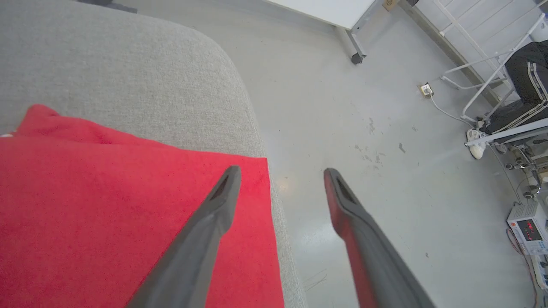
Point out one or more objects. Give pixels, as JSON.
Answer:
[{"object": "metal rack", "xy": [486, 85]}, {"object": "small meter", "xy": [528, 231]}, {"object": "garment", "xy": [107, 205]}]

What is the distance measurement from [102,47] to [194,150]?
0.485 feet

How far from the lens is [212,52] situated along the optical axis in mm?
315

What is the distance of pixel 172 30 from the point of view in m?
0.287

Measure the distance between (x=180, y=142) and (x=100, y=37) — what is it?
149 millimetres

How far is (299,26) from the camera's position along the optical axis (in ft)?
3.651

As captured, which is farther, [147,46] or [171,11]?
[171,11]

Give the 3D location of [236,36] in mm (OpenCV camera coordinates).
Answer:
(-154, -484, 861)

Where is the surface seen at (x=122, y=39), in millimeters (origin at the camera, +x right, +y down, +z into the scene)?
(-171, -129, 231)

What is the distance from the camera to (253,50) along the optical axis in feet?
2.867

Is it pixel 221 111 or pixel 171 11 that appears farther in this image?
pixel 171 11

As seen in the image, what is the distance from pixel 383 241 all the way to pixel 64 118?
8.68 inches

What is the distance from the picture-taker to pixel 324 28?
1.238m

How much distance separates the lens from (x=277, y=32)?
1000 millimetres

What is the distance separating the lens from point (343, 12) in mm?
1068

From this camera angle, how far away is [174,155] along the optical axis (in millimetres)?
179

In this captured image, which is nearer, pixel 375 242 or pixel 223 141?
pixel 375 242

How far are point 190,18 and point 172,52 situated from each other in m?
0.674
